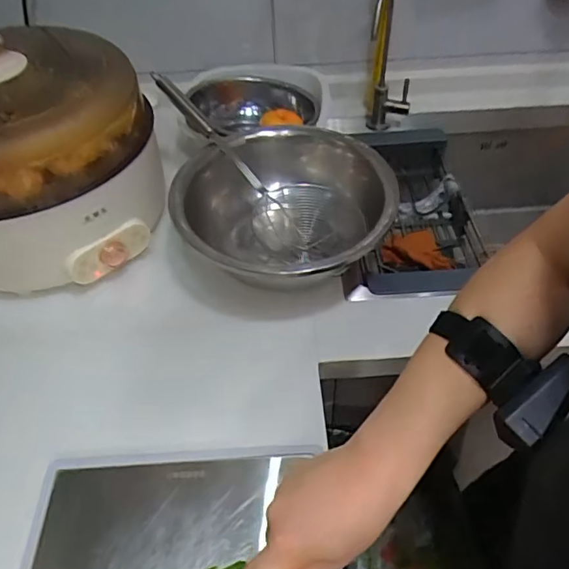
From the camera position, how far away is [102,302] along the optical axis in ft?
2.175

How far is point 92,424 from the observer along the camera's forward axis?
1.936 feet

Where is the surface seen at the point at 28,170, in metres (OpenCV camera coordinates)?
(-0.296, -0.132, 0.596)

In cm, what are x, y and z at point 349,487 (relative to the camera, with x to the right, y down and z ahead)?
(4.4, 13.6, 35.1)

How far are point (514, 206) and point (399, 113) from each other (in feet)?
1.080

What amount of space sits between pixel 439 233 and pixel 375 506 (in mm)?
611

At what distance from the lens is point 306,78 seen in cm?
90.4

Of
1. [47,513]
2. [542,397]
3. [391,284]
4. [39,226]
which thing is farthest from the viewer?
[391,284]

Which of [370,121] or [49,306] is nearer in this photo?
[49,306]

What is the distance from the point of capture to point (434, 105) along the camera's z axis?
3.108 feet

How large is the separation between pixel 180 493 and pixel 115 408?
144mm

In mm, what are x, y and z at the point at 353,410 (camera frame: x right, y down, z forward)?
(104, 188, 778)

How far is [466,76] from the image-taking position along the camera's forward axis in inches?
36.64

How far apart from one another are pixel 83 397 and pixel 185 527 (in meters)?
0.203

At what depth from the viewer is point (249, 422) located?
0.595 metres

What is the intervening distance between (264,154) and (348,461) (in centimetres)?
52.2

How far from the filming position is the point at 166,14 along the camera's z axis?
95.5 centimetres

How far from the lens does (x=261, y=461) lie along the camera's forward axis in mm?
522

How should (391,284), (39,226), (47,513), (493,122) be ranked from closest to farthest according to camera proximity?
1. (47,513)
2. (39,226)
3. (391,284)
4. (493,122)

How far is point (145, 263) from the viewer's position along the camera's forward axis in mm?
714

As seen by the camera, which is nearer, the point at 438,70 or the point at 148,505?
the point at 148,505

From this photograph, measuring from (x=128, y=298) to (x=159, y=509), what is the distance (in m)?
0.276

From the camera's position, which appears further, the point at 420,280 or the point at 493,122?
the point at 493,122
